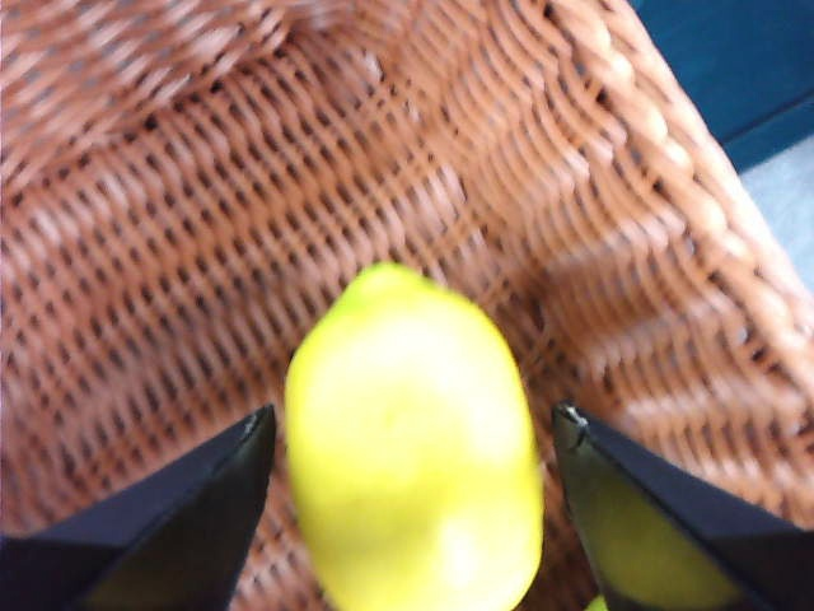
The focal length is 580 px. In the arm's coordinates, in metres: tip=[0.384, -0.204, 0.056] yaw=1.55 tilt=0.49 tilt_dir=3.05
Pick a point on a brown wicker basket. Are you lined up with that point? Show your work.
Brown wicker basket: at (213, 158)
Going straight down, the gripper lands at: (411, 414)
Error right in the picture ≈ -0.059 m
Error up in the picture ≈ 0.076 m
Picture right, in the arm's axes = (cos(yaw), sin(yaw)) = (cos(1.55), sin(1.55)) = (0.021, 1.000)
Picture up, in the arm's axes = (-sin(yaw), cos(yaw)) = (-1.000, 0.021)
Move = error right * picture right + error up * picture up = -0.059 * (0.021, 1.000) + 0.076 * (-1.000, 0.021) = (-0.077, -0.057) m
Target = tip + move = (0.384, -0.204) + (-0.077, -0.057) = (0.307, -0.261) m
Length of the move = sqrt((-0.077)^2 + (-0.057)^2) = 0.096 m
Lined up (within 0.02 m)? 0.096 >= 0.02, so no
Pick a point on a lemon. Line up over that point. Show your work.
Lemon: at (416, 484)
Going straight down, the gripper lands at: (411, 414)
Error right in the picture ≈ -0.001 m
Error up in the picture ≈ -0.009 m
Picture right, in the arm's axes = (cos(yaw), sin(yaw)) = (cos(1.55), sin(1.55)) = (0.021, 1.000)
Picture up, in the arm's axes = (-sin(yaw), cos(yaw)) = (-1.000, 0.021)
Move = error right * picture right + error up * picture up = -0.001 * (0.021, 1.000) + (-0.009) * (-1.000, 0.021) = (0.009, -0.001) m
Target = tip + move = (0.384, -0.204) + (0.009, -0.001) = (0.393, -0.205) m
Length of the move = sqrt(0.009^2 + (-0.001)^2) = 0.009 m
Lined up already (within 0.02 m)? 0.009 < 0.02, so yes
